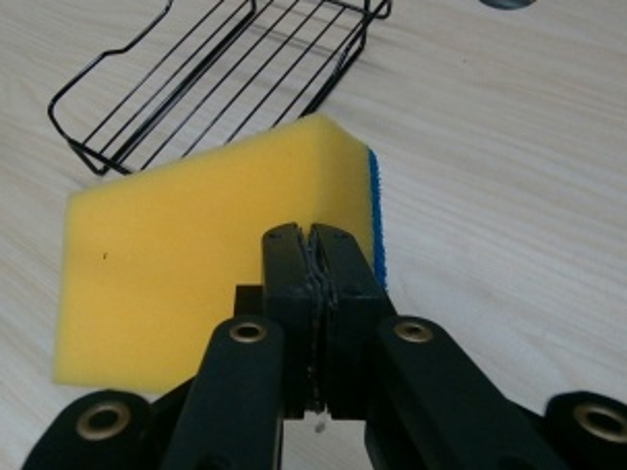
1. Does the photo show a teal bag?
nope
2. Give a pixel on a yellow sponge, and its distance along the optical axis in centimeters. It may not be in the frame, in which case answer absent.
(210, 266), 14.0 cm
